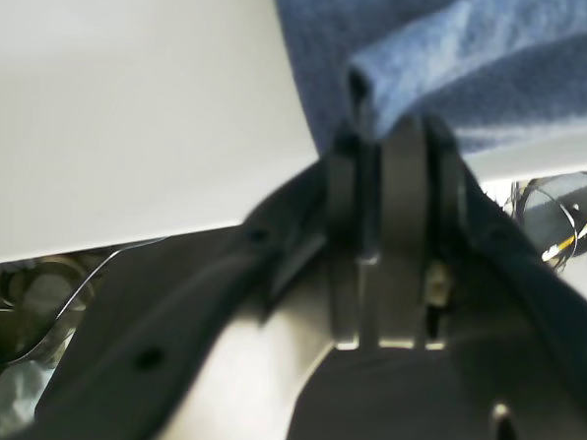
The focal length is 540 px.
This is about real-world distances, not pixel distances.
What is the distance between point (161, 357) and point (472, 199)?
0.06m

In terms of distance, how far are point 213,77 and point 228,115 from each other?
0.01m

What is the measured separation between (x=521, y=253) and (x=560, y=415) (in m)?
0.03

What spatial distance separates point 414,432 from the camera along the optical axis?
598mm

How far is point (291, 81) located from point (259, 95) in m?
0.01

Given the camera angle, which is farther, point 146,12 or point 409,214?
point 146,12

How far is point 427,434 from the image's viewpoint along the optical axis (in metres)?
0.60

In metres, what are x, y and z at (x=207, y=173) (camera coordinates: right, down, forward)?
(-0.026, -0.015, 0.174)

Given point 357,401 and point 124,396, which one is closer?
point 124,396

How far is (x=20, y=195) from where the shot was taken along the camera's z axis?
177 mm

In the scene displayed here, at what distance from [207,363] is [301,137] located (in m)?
0.11

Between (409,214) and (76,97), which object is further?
(76,97)

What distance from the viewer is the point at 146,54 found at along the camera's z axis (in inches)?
6.32

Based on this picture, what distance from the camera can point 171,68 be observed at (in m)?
0.16

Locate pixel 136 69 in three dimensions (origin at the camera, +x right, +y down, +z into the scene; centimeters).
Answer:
(-4.4, -4.4, 16.2)

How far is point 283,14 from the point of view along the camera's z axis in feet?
0.49

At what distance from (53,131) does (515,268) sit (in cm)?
14.3

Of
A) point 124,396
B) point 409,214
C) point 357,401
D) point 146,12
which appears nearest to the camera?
point 124,396

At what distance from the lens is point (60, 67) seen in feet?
0.53

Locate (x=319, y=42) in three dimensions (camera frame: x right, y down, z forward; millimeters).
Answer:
(8, -50, 149)

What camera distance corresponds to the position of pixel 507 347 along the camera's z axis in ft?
0.24

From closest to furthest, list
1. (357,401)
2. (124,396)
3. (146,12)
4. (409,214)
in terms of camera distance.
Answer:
1. (124,396)
2. (409,214)
3. (146,12)
4. (357,401)

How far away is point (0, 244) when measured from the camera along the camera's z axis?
184mm
